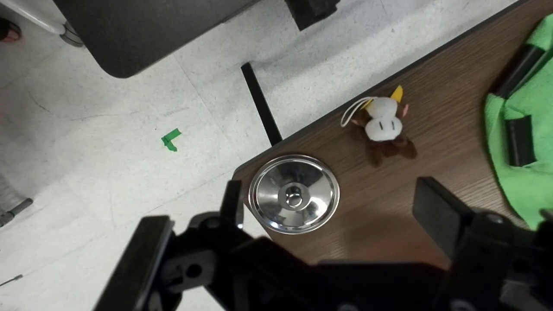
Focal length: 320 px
Could you tell me the width of the shiny round lid at pixel x=294, y=189?
A) 2.0 inches
B) 3.9 inches
Answer: B
